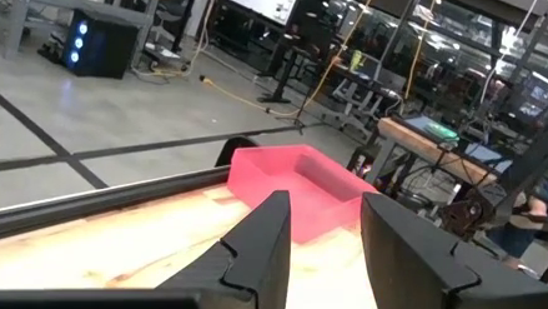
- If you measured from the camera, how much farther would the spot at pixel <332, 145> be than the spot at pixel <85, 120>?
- approximately 1.52 meters
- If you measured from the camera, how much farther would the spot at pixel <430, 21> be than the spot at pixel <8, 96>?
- approximately 1.62 meters
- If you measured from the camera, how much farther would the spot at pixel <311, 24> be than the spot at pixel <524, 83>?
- approximately 0.96 meters
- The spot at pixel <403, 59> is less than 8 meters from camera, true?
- yes
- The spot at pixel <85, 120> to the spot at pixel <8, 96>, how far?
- approximately 0.44 meters
